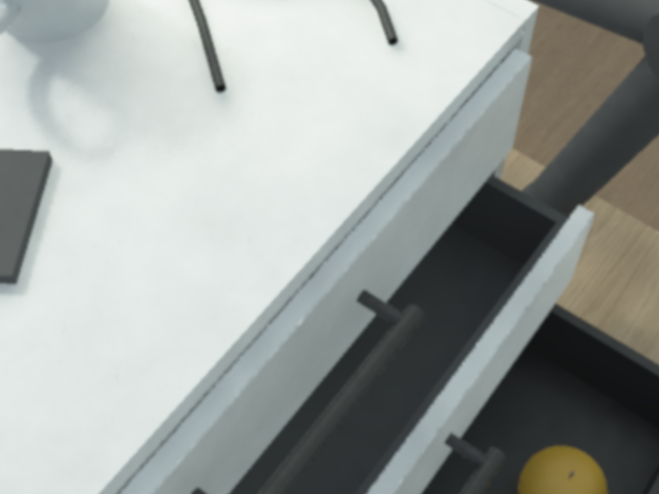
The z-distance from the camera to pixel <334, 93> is 20.4 inches.
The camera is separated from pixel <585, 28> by 89.8 inches.
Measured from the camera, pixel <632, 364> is 27.6 inches away.
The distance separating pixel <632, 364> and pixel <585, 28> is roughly 68.6 inches.
